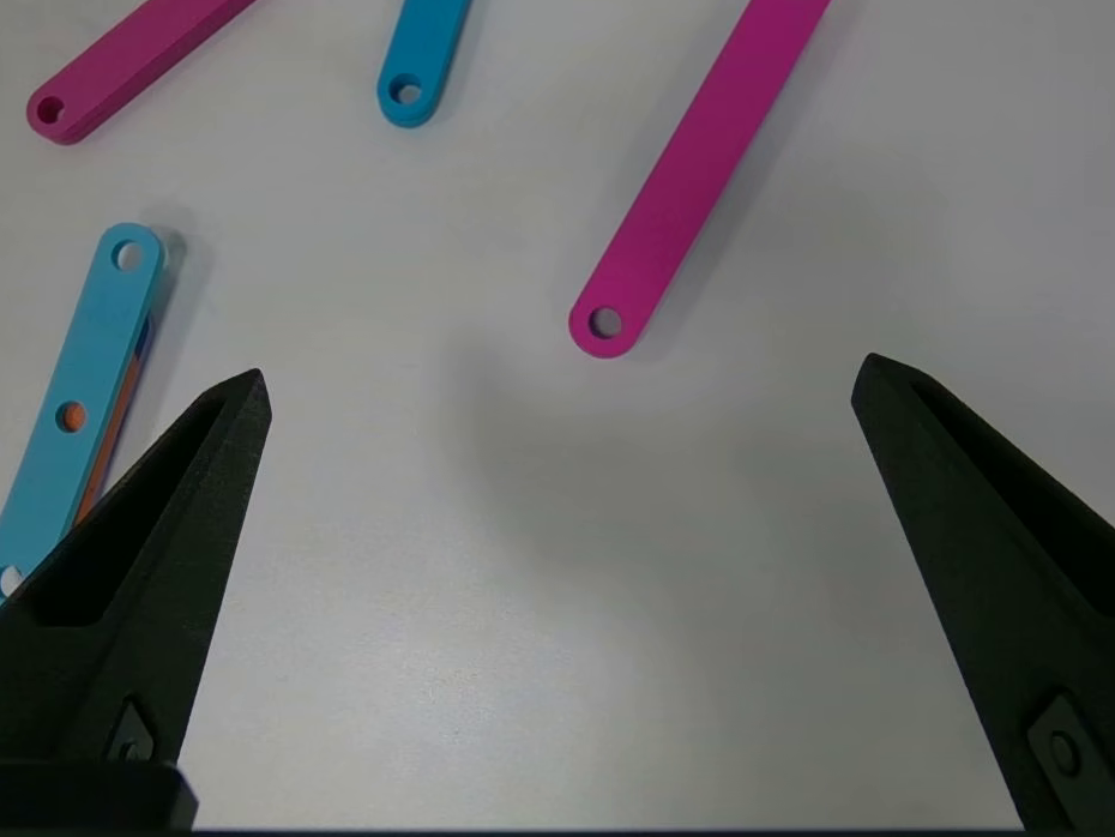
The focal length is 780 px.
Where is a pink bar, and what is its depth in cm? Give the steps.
Location: (739, 92)
Opposite edges: (669, 140), (731, 176)
Apparent span = sqrt((731 - 669)^2 + (176 - 140)^2) = 72 px
Real span ≈ 2.0 cm
Distance = focal length * real span / apparent span = 780 * 2.0 / 72 = 21.7 cm
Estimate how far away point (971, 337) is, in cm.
21.3
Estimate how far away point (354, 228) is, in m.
0.235
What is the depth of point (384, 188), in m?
0.235
